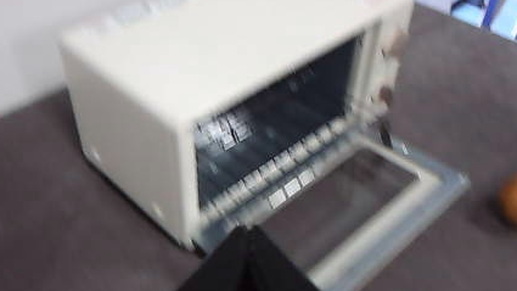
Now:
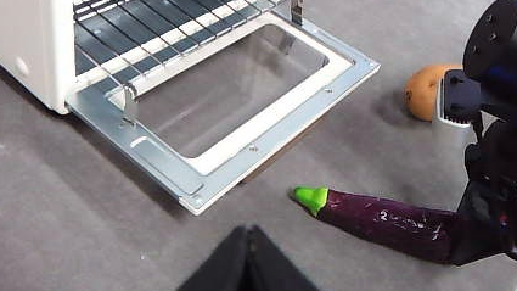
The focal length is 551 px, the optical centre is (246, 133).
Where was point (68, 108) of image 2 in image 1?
[194, 245]
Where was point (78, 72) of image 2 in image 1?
[201, 214]
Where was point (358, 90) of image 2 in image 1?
[452, 201]
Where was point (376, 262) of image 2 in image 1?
out of view
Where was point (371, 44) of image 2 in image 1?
[463, 151]
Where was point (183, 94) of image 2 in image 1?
[288, 217]
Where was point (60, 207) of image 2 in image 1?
out of view
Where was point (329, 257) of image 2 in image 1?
out of view
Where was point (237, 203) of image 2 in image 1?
out of view
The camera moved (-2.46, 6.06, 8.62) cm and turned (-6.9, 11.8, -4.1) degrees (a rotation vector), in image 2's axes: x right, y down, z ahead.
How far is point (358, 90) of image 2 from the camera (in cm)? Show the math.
Same point in image 1: (452, 201)
Lens distortion: small
With the camera's turn undone = (452, 201) rotated by (6.9, -11.8, 4.1) degrees = (326, 142)
Shift in y = 142 − 90 = 52 px
Pixels from centre = 142 − 133 = 9 px
Depth = (focal length × move down − pixels from centre × move ahead) ÷ shift = (551 × 6.06 − 9 × 8.62) ÷ 52 = (3339.06 − 77.58) ÷ 52 = 3261.48 ÷ 52 = 62.7 cm
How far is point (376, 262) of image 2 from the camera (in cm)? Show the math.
Same point in image 1: out of view, so can't triangulate
Depth by eye ≈ 48.1 cm
